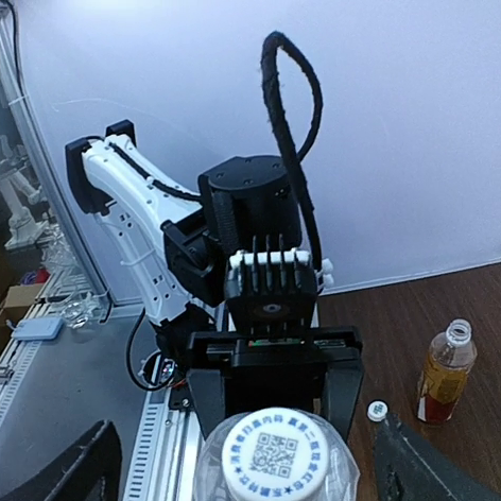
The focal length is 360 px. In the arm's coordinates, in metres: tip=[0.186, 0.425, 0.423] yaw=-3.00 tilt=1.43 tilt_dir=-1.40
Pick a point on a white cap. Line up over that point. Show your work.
White cap: at (275, 451)
Going straight down, the gripper lands at: (247, 443)
Offset right in the picture ≈ 0.008 m
Offset up in the picture ≈ -0.006 m
Picture right, in the arm's axes = (cos(yaw), sin(yaw)) = (cos(-3.00), sin(-3.00)) = (-0.990, -0.141)
Picture up, in the arm's axes = (-sin(yaw), cos(yaw)) = (0.141, -0.990)
Move = offset right * picture right + offset up * picture up = 0.008 * (-0.990, -0.141) + (-0.006) * (0.141, -0.990) = (-0.009, 0.005) m
New position = tip + move = (0.186, 0.425) + (-0.009, 0.005) = (0.177, 0.430) m
Distance to move = sqrt((-0.009)^2 + 0.005^2) = 0.010 m
Lined up before the move (within 0.02 m)? 0.010 < 0.02, so yes
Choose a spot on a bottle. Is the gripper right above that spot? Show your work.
Bottle: at (452, 352)
Going straight down, the gripper lands at: (247, 443)
Offset right in the picture ≈ 0.209 m
Offset up in the picture ≈ 0.204 m
Picture right, in the arm's axes = (cos(yaw), sin(yaw)) = (cos(-3.00), sin(-3.00)) = (-0.990, -0.141)
Picture up, in the arm's axes = (-sin(yaw), cos(yaw)) = (0.141, -0.990)
Move = offset right * picture right + offset up * picture up = 0.209 * (-0.990, -0.141) + 0.204 * (0.141, -0.990) = (-0.178, -0.231) m
New position = tip + move = (0.186, 0.425) + (-0.178, -0.231) = (0.008, 0.194) m
Distance to move = sqrt((-0.178)^2 + (-0.231)^2) = 0.292 m
Lined up (within 0.02 m)? 0.292 >= 0.02, so no
